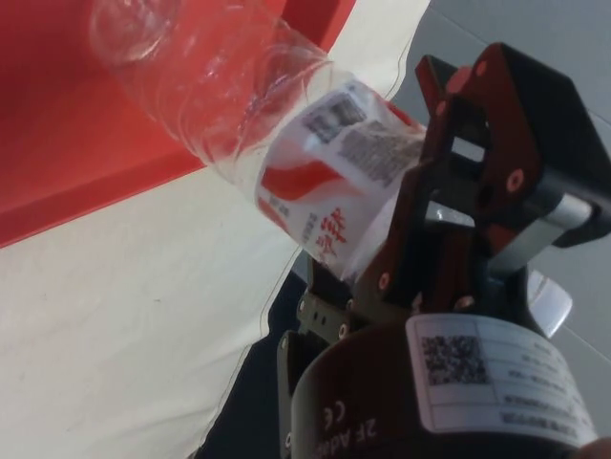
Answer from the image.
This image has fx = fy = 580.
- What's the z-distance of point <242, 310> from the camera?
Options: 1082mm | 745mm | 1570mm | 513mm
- 745mm
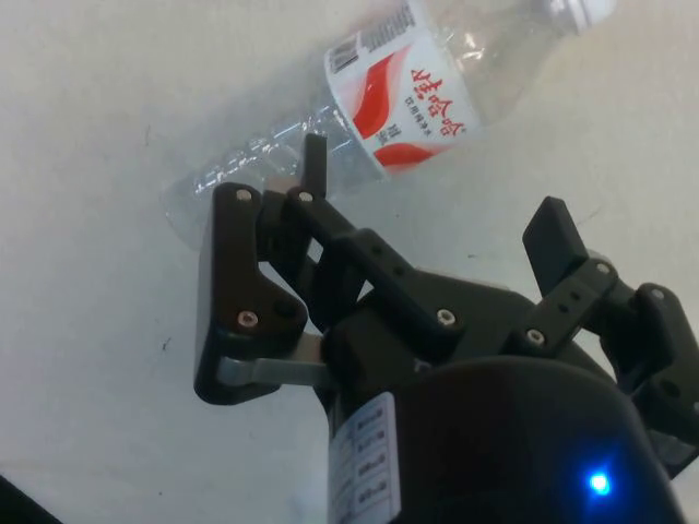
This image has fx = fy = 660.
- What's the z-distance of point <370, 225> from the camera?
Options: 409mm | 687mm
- 409mm
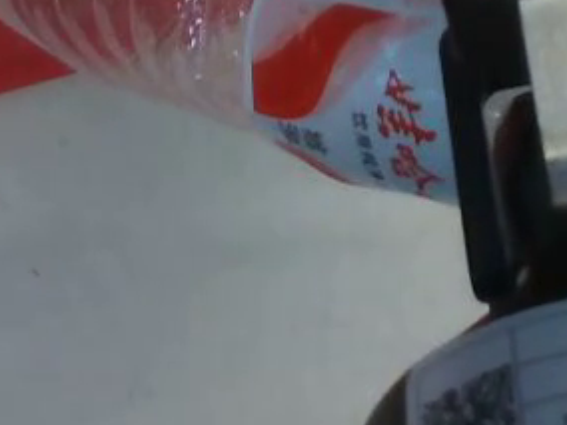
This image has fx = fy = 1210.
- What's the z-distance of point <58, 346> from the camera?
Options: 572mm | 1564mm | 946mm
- 572mm
